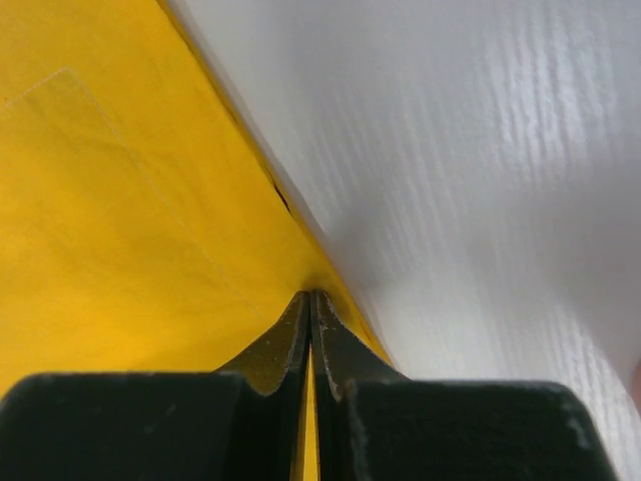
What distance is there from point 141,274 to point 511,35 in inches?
5.56

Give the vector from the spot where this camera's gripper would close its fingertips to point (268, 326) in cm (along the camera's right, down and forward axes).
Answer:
(-1.7, 1.2, 0.6)

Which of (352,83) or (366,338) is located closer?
(352,83)

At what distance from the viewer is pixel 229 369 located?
7.8 centimetres

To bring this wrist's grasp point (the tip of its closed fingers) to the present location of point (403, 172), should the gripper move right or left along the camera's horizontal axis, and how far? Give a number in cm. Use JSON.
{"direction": "right", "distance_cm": 2.8}

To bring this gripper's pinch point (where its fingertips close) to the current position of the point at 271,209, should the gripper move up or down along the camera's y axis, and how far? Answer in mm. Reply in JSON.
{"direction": "up", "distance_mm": 31}

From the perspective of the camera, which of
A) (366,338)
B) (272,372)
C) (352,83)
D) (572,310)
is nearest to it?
(272,372)

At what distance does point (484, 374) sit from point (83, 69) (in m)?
0.17

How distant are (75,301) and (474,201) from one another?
15.5cm

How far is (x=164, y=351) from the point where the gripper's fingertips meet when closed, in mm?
71

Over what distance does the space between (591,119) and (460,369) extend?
9.6 centimetres

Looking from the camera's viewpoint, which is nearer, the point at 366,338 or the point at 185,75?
the point at 185,75

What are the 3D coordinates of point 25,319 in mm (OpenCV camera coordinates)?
(-125, 32, 164)

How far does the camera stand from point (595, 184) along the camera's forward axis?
0.11 m

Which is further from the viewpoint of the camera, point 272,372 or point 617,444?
point 617,444

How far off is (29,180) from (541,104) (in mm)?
161

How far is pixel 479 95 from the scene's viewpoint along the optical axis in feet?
0.33

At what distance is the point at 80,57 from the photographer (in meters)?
0.11

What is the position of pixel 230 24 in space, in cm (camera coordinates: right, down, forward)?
(-2.4, -5.9, 10.5)

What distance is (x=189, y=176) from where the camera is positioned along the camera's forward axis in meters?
0.13

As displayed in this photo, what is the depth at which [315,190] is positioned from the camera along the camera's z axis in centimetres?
12.5

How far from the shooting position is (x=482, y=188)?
0.374 ft

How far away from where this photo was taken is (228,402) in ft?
0.11

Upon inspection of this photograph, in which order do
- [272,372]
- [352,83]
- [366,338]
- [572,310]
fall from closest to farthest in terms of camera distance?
[272,372] → [352,83] → [572,310] → [366,338]

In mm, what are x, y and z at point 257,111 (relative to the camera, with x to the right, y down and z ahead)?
(-18, -39, 116)

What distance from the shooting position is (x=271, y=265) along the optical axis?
14.2 centimetres

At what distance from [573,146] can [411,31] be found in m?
0.05
